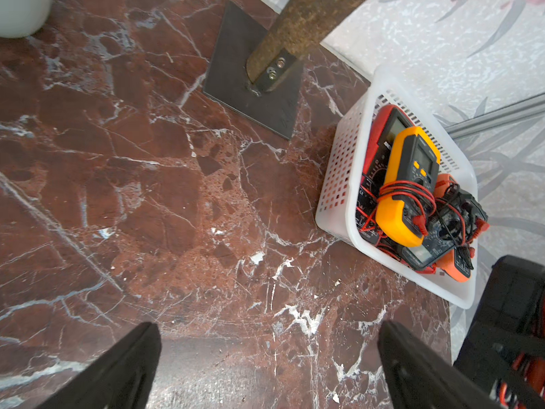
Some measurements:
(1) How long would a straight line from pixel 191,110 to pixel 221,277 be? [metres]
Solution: Estimated: 0.196 metres.
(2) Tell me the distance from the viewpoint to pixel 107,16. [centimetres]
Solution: 24.2 centimetres from the camera.
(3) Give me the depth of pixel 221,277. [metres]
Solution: 0.279 metres, roughly.
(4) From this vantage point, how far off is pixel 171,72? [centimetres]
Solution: It's 27.3 centimetres away.
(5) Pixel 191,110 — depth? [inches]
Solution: It's 11.1 inches away.
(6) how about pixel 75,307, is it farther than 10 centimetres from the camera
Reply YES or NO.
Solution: YES
